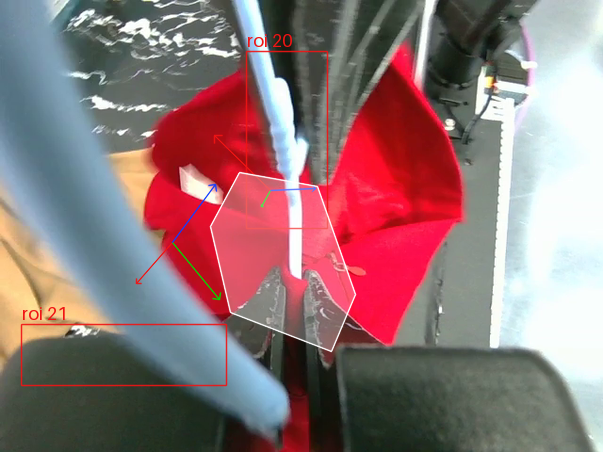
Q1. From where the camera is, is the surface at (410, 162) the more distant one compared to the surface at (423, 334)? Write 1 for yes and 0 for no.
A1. 0

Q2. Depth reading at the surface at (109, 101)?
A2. 47.8 centimetres.

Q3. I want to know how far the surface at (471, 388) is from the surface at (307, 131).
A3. 11.0 centimetres.

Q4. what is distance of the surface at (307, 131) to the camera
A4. 12.9 centimetres.

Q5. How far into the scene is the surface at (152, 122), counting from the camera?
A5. 47.0 centimetres.

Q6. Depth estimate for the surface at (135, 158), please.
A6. 44.8 centimetres.

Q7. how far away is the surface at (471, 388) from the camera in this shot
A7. 3.1 centimetres.

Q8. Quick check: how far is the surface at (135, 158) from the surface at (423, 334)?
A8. 39.5 centimetres.

